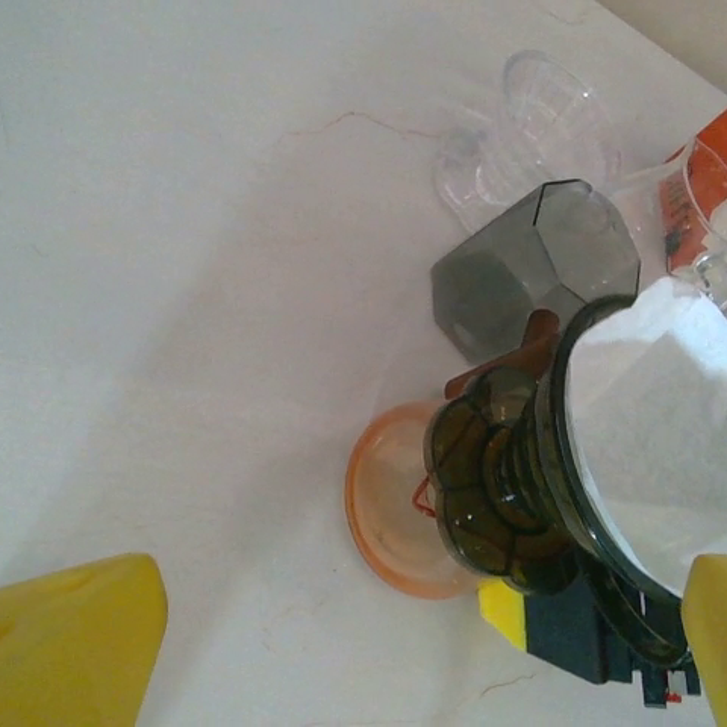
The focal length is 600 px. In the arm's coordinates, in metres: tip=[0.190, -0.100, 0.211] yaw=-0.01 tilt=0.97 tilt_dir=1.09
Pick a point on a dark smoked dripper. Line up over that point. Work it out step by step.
Dark smoked dripper: at (514, 485)
Where the gripper would land: (167, 594)
Gap right in the picture ≈ 0.098 m
Gap up in the picture ≈ 0.037 m
Picture right, in the arm's axes = (cos(yaw), sin(yaw)) = (cos(-0.01), sin(-0.01)) = (1.000, -0.010)
Picture up, in the arm's axes = (-sin(yaw), cos(yaw)) = (0.010, 1.000)
Move = gap right × picture right + gap up × picture up = 0.098 × (1.000, -0.010) + 0.037 × (0.010, 1.000) = (0.098, 0.036) m
Target = tip + move = (0.190, -0.100) + (0.098, 0.036) = (0.288, -0.064) m
Length of the move = √(0.098² + 0.036²) = 0.104 m
Lined up to begin with (within 0.02 m)? 0.104 ≥ 0.02, so no
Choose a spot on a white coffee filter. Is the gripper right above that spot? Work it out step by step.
White coffee filter: at (673, 439)
Where the gripper would land: (167, 594)
Gap right in the picture ≈ 0.109 m
Gap up in the picture ≈ 0.042 m
Picture right, in the arm's axes = (cos(yaw), sin(yaw)) = (cos(-0.01), sin(-0.01)) = (1.000, -0.010)
Picture up, in the arm's axes = (-sin(yaw), cos(yaw)) = (0.010, 1.000)
Move = gap right × picture right + gap up × picture up = 0.109 × (1.000, -0.010) + 0.042 × (0.010, 1.000) = (0.109, 0.041) m
Target = tip + move = (0.190, -0.100) + (0.109, 0.041) = (0.299, -0.059) m
Length of the move = √(0.109² + 0.041²) = 0.116 m
Lined up (within 0.02 m)? 0.116 ≥ 0.02, so no
